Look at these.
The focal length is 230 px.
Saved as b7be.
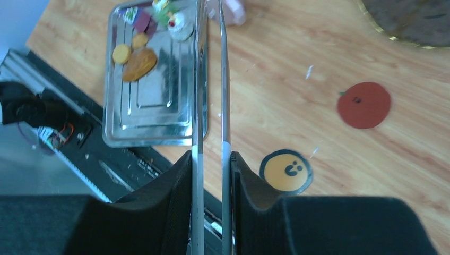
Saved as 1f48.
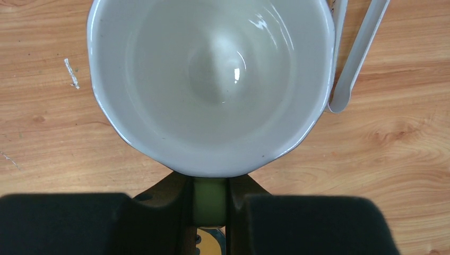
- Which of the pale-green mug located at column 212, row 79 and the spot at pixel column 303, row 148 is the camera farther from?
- The spot at pixel column 303, row 148 is more distant.
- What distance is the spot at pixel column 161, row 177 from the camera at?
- 19.7 cm.
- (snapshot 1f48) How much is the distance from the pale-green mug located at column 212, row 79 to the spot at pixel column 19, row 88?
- Roughly 18.2 cm in a straight line.
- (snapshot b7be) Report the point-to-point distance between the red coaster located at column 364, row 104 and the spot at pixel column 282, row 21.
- Roughly 21.5 cm.
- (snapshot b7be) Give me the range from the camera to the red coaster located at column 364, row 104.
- Roughly 38.5 cm.
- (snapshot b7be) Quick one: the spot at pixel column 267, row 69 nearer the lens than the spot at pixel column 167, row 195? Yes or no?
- no
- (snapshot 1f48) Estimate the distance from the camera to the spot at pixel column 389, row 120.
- It's roughly 20.0 cm from the lens.
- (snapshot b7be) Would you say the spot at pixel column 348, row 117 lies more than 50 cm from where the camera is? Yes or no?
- no
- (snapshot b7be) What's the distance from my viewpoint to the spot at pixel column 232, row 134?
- Estimated at 44.8 cm.
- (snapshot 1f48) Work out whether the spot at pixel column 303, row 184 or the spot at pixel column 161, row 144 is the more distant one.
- The spot at pixel column 303, row 184, it's more distant.
